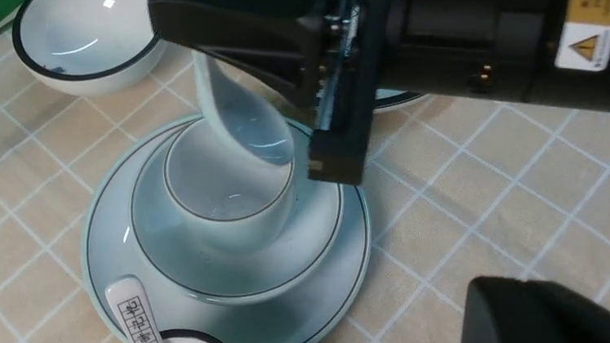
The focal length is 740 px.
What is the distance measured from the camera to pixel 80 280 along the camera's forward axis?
46.2 cm

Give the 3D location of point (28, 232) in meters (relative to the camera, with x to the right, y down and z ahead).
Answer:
(-0.184, 0.041, 0.480)

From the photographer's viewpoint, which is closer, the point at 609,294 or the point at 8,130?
the point at 609,294

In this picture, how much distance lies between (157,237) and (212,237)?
3.9 centimetres

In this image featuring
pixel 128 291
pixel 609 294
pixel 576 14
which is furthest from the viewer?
pixel 609 294

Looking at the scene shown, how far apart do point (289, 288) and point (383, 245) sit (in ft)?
0.255

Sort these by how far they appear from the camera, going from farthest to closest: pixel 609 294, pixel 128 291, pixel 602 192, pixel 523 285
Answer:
pixel 602 192 → pixel 609 294 → pixel 128 291 → pixel 523 285

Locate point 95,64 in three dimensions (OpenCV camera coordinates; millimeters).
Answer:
(-152, -78, 524)

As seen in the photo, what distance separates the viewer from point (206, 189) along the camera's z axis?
40.5 cm

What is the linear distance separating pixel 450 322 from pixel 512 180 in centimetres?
10.7

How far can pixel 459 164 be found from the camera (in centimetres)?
50.0

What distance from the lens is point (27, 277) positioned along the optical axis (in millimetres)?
463

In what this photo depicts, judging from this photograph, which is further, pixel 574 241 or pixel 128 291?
pixel 574 241

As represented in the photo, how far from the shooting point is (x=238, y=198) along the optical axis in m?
0.406

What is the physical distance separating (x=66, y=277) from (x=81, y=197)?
0.190 ft

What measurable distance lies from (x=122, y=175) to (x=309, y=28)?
0.267 metres

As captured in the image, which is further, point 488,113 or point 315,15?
point 488,113

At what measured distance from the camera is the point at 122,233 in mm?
463

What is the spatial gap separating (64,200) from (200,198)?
140 millimetres

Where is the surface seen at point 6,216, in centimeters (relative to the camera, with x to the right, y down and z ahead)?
(-20.1, 3.1, 48.6)

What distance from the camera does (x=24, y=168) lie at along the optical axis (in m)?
0.505

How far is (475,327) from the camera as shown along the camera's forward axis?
0.112 meters

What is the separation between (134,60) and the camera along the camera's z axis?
0.483m
